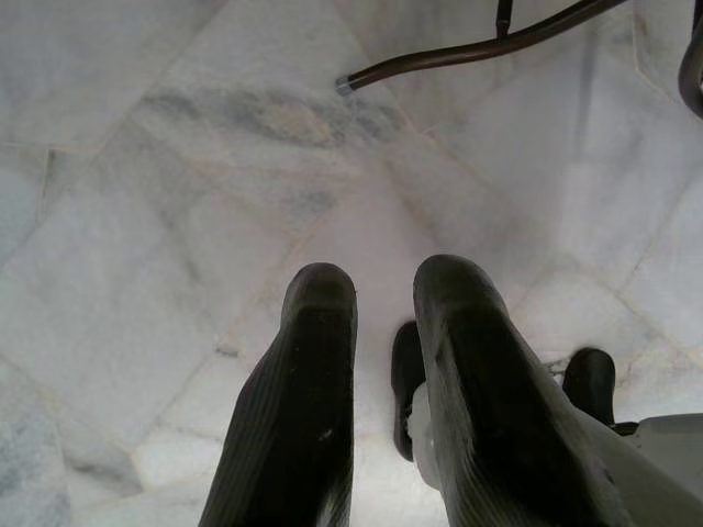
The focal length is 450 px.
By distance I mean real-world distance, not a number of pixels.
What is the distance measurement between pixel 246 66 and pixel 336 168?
206 millimetres

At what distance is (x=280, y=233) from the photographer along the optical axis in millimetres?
654

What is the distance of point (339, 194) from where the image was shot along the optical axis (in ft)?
2.154

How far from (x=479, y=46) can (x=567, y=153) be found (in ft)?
0.782

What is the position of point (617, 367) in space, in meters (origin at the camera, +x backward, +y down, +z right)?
(-0.650, 0.153, 0.385)

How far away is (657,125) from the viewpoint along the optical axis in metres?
0.671

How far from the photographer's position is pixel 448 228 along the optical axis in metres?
0.656

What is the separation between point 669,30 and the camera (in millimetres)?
679

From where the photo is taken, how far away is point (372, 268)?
651 mm

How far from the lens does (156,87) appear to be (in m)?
0.665

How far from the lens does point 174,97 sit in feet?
2.179

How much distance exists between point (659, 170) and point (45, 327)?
0.941 m

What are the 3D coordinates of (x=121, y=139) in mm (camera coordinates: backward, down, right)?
(-662, -183, -347)

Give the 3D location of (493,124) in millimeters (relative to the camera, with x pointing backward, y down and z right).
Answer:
(-664, -206, 207)

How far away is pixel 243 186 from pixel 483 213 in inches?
14.02

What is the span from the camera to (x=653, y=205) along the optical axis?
0.666 metres

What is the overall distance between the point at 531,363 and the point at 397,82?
0.661 metres

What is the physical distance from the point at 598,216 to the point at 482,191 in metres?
0.177
